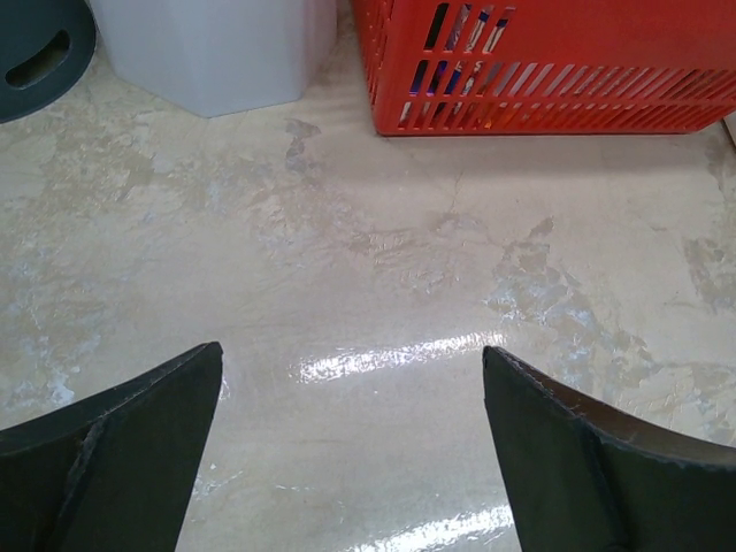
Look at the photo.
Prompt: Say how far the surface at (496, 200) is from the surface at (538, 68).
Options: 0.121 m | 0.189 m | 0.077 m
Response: 0.121 m

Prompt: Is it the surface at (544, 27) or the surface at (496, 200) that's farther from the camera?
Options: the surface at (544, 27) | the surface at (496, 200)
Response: the surface at (496, 200)

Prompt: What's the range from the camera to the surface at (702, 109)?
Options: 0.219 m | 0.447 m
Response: 0.447 m

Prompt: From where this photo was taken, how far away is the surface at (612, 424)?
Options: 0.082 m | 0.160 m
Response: 0.082 m

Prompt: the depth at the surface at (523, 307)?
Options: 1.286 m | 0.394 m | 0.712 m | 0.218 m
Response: 0.394 m

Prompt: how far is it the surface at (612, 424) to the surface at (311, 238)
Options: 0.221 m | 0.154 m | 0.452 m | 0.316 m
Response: 0.316 m

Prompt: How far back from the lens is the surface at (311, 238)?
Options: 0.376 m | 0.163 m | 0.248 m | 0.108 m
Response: 0.376 m

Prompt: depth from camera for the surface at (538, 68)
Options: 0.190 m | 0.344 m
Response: 0.344 m

